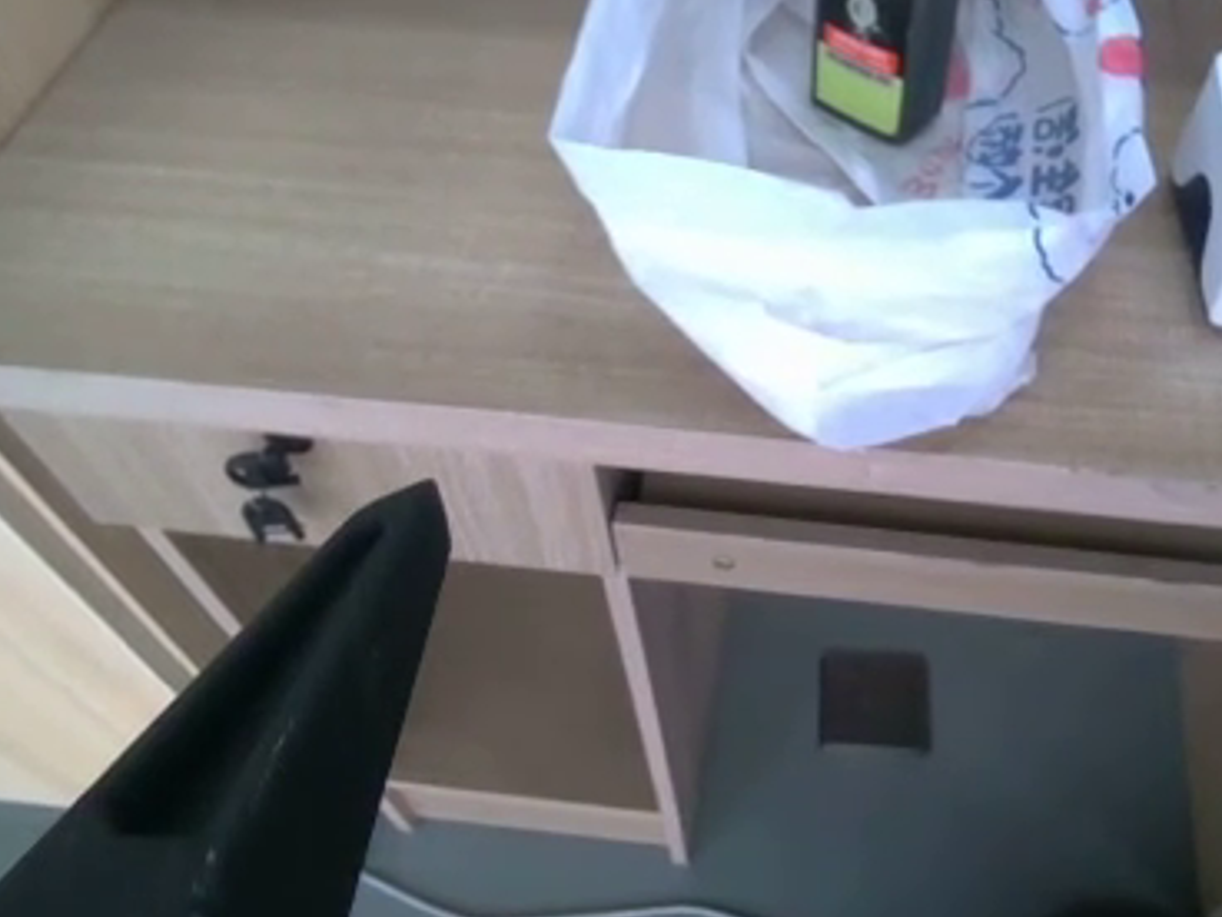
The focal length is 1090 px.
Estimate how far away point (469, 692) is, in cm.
103.0
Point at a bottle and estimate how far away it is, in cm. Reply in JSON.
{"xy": [865, 4], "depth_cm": 49.7}
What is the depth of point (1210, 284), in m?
0.475
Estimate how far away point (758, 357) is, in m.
0.420
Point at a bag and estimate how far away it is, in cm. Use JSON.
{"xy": [855, 260], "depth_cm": 40.6}
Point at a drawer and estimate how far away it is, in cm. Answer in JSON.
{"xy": [141, 470], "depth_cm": 54.0}
